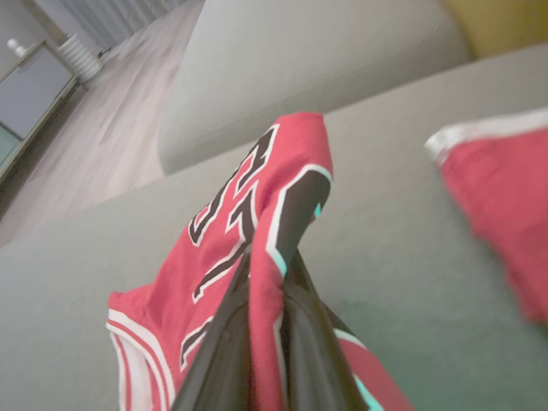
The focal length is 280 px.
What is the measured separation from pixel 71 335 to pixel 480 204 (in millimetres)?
356

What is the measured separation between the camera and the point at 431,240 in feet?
0.60

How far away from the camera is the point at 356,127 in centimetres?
28.3

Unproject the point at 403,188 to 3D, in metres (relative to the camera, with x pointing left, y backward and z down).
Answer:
(-0.097, -0.214, -0.012)

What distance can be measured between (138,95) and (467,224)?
6.985 ft

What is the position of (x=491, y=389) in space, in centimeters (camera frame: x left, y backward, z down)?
(-10.7, -12.9, 9.0)

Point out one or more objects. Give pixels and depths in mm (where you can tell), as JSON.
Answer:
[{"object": "cushion", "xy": [405, 229], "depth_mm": 194}, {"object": "red jersey", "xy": [245, 188]}]

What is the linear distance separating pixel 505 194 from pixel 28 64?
3.04m

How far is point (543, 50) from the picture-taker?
26.7 centimetres

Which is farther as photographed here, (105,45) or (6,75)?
(105,45)

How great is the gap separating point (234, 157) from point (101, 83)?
291.6cm

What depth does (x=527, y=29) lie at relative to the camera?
0.34 meters

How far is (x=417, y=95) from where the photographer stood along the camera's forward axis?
0.927 feet

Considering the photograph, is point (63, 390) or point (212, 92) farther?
point (212, 92)

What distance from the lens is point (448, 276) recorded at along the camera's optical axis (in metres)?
0.17

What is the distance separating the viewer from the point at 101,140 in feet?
5.62

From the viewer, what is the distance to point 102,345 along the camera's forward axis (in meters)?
0.24

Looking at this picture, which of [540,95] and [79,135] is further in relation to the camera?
[79,135]
